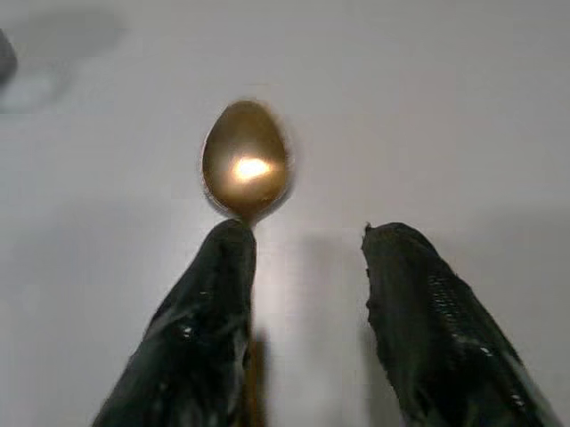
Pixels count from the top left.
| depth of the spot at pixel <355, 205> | 148 mm. |
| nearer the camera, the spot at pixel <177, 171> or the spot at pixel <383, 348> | The spot at pixel <383, 348>. |
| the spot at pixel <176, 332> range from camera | 61 mm. |
